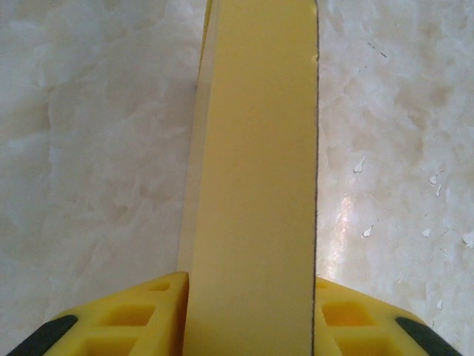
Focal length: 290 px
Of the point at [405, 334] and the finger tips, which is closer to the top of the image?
The finger tips.
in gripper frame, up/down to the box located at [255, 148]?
5.1 centimeters up.
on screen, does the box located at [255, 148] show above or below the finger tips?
Above.
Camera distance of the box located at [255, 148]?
6.2 centimeters.
